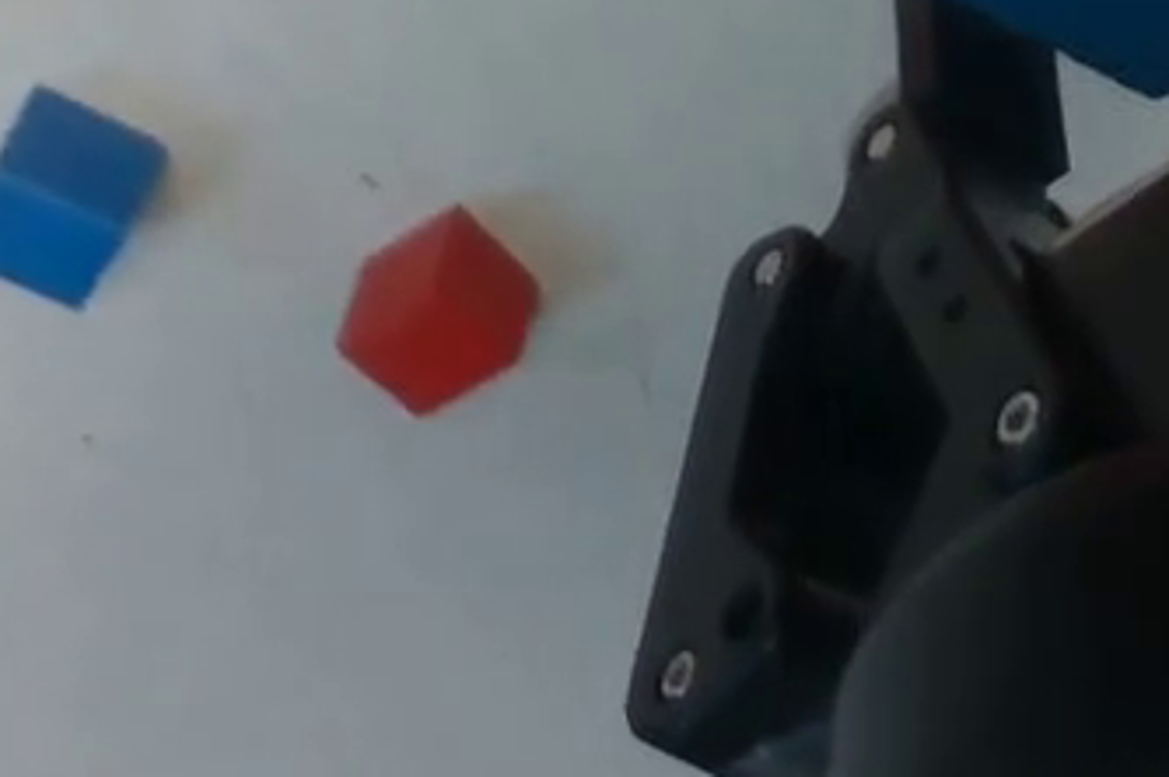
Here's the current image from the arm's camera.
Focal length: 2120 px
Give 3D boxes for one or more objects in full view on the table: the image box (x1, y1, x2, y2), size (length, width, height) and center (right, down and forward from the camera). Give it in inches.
- red block: [340, 206, 542, 416], [1.3, 1.2, 1.2], [-1.2, -0.8, 19.2] in

